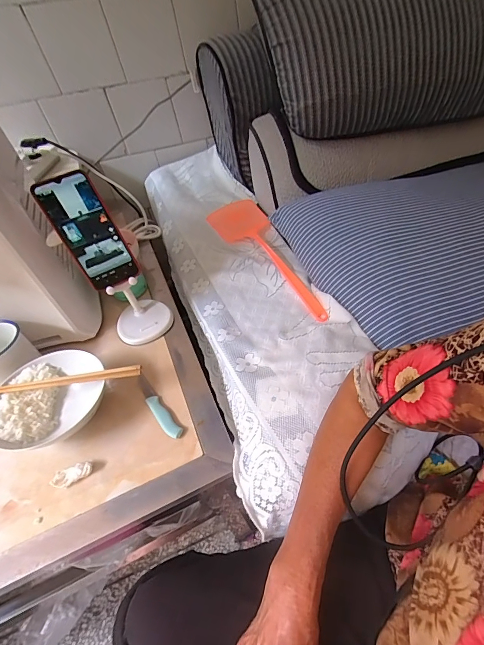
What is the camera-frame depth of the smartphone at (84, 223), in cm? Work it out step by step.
Edges: (54, 177), (118, 285)
Real size across the view: about 18.7 cm
Size in pixels = sqrt((118 - 54)^2 + (285 - 177)^2) = 126 px
Focal length: about 330 px
Depth = focal length * real size / size in pixels = 330 * 18.7 / 126 = 49.0 cm
